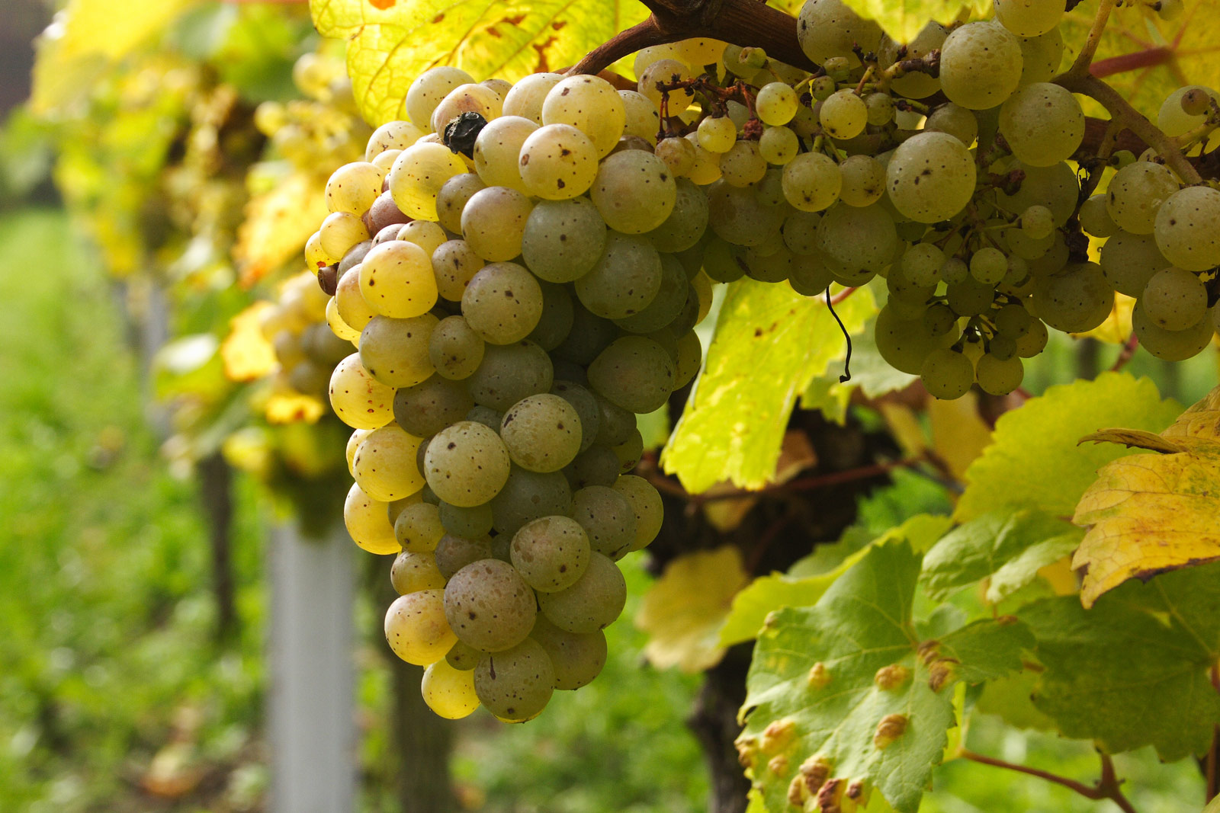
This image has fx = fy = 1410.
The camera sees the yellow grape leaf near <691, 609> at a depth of 39.8 cm.
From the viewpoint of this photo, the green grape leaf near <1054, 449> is 26.1 cm away.
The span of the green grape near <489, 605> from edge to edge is 1.3 cm.
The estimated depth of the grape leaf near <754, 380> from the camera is 27.4 cm.
